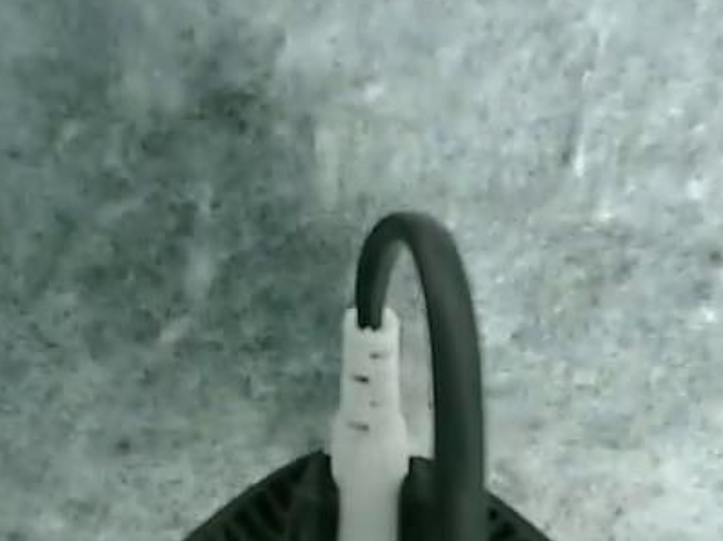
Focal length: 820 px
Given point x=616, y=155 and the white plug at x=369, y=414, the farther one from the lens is point x=616, y=155.
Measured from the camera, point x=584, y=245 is 145 millimeters away.
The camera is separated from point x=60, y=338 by 157 millimeters.
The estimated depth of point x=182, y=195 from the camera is 154 millimeters.
